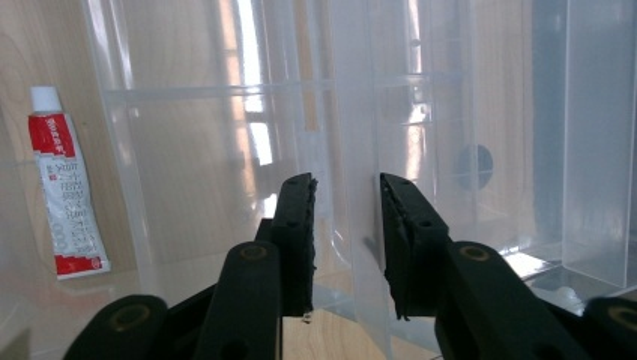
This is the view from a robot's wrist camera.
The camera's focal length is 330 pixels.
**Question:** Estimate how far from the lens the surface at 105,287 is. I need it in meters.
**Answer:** Estimated at 0.236 meters.

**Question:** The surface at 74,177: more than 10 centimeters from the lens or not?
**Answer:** Yes

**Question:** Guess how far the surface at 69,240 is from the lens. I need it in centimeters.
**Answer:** Looks like 21.2 centimeters.

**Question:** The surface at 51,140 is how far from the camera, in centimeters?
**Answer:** The camera is 20.0 centimeters from the surface at 51,140.

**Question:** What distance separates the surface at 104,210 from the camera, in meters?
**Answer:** Close to 0.229 meters.

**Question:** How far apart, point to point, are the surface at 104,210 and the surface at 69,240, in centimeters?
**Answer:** Around 2.7 centimeters, point to point.

